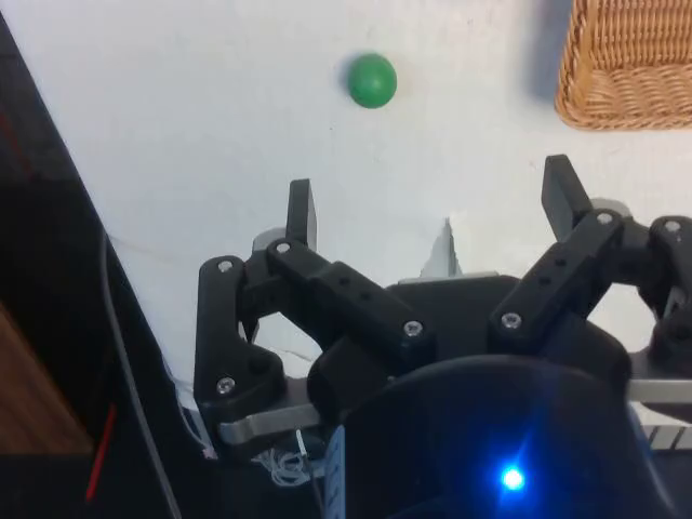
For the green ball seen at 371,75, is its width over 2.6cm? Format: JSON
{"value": true}
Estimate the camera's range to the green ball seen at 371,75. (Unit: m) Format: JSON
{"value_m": 0.547}
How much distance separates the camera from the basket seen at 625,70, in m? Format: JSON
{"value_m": 0.559}
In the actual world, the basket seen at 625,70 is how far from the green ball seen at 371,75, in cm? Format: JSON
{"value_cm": 21.5}
